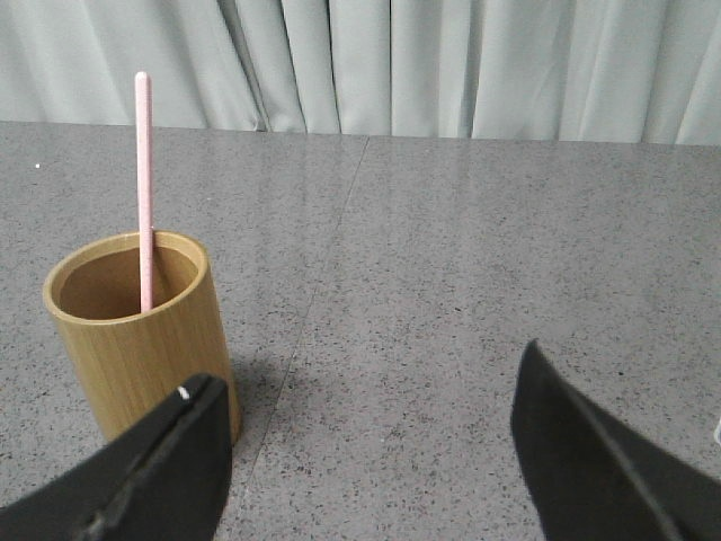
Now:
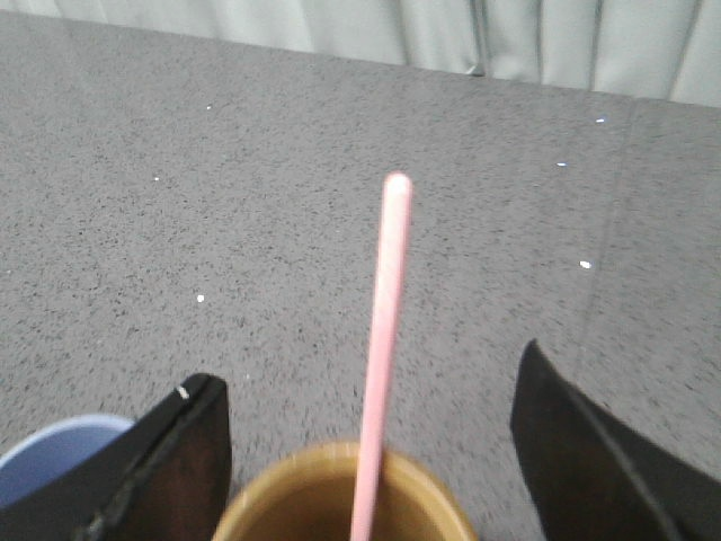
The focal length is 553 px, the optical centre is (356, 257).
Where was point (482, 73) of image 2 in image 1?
[265, 129]
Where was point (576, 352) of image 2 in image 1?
[322, 266]
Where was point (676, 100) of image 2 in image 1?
[395, 135]
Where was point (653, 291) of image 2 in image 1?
[373, 231]
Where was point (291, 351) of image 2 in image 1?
hidden
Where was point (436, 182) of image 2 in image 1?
[229, 192]
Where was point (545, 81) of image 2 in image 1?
[309, 130]
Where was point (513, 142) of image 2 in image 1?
[286, 165]
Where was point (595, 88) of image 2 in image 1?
[343, 132]
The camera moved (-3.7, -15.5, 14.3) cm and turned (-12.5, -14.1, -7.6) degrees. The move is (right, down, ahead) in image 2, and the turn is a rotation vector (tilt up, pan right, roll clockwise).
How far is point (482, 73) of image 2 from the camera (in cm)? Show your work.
Match in image 1: (265, 129)
Lens distortion: small
With the camera's turn undone = (265, 129) rotated by (12.5, 14.1, 7.6) degrees = (428, -9)
Parallax in y = -9 - 73 = -82 px
Pixels from centre = -9 - 257 = -266 px
Depth = (focal length * move down - pixels from centre * move ahead) / parallax = (553 * (-15.5) - (-266) * 14.3) / (-82) = (-8571.5 - (-3803.8)) / (-82) = -4767.7 / (-82) = 58.1 cm
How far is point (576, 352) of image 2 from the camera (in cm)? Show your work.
Match in image 1: (322, 266)
Lens distortion: small
With the camera's turn undone = (322, 266) rotated by (12.5, 14.1, 7.6) degrees = (468, 147)
Parallax in y = 147 - 352 = -205 px
Pixels from centre = 147 - 257 = -110 px
Depth = (focal length * move down - pixels from centre * move ahead) / parallax = (553 * (-15.5) - (-110) * 14.3) / (-205) = (-8571.5 - (-1573)) / (-205) = -6998.5 / (-205) = 34.1 cm
